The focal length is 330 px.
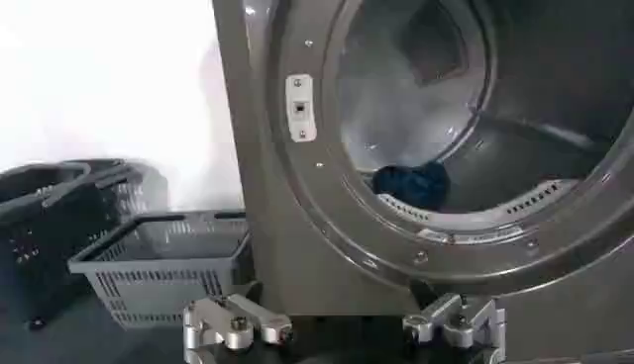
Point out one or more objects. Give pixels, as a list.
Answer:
- grey crate (162,262)
- clothes (410,182)
- black baskets (40,227)
- dryer (258,199)

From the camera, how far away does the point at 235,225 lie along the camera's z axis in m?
0.571
